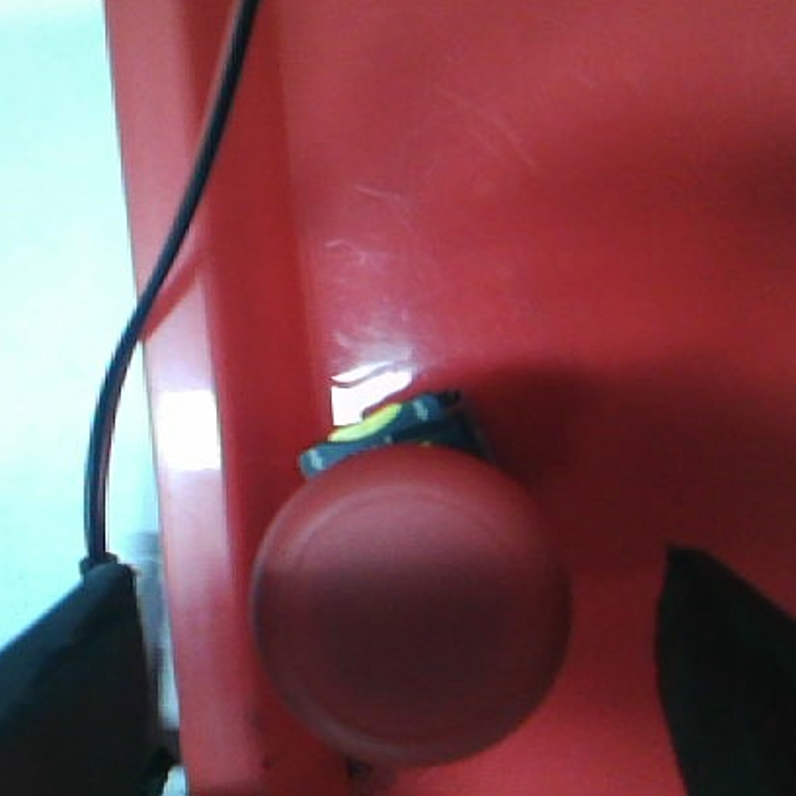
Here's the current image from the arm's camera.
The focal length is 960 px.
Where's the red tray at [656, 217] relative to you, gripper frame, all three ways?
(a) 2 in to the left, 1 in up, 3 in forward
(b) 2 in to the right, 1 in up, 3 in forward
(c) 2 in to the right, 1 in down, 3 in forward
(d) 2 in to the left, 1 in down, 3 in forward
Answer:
b
